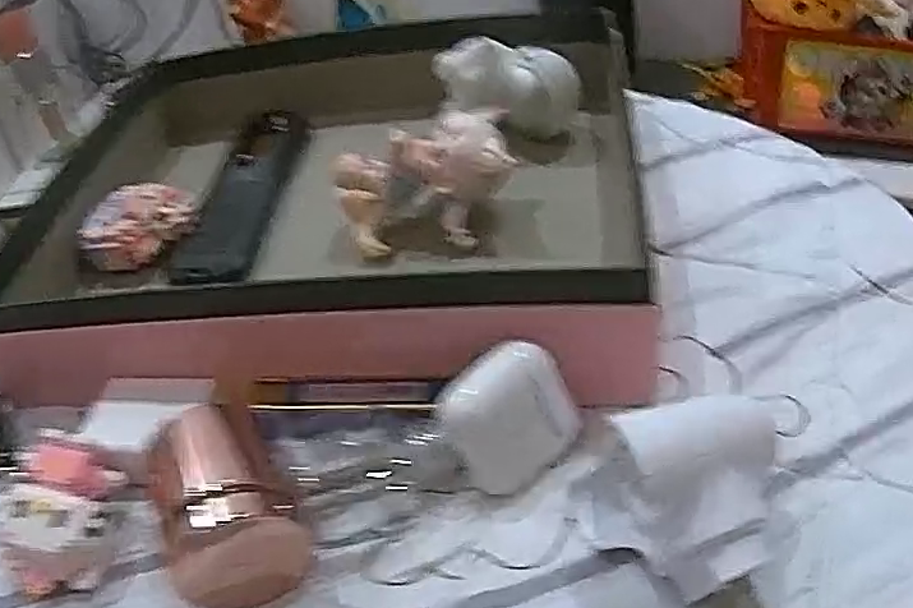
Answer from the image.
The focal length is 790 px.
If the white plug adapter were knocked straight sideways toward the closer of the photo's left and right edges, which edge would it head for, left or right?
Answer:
right
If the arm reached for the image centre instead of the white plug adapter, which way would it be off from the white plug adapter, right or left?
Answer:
left
